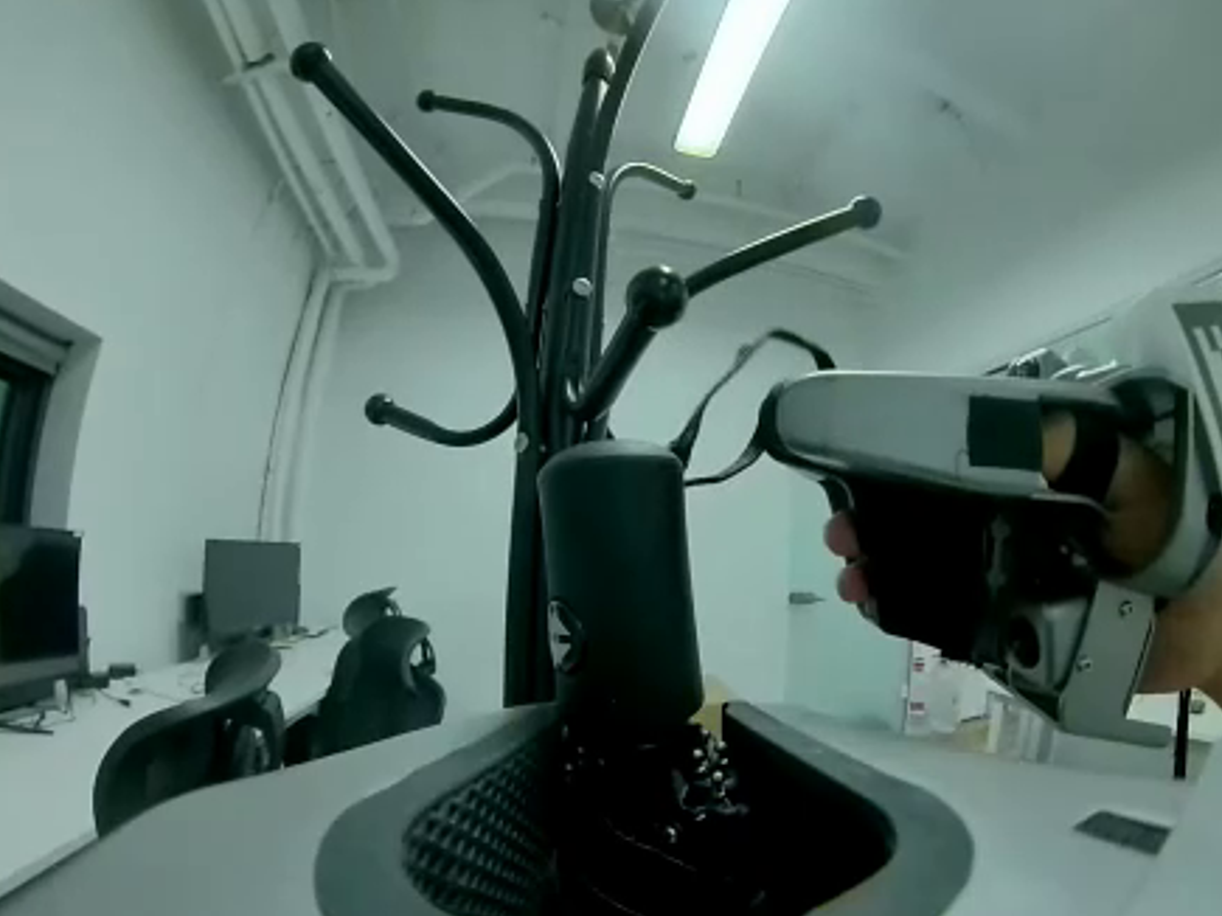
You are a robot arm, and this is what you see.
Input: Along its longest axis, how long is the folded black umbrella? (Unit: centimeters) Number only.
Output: 6.3
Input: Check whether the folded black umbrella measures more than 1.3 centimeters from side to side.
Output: Yep
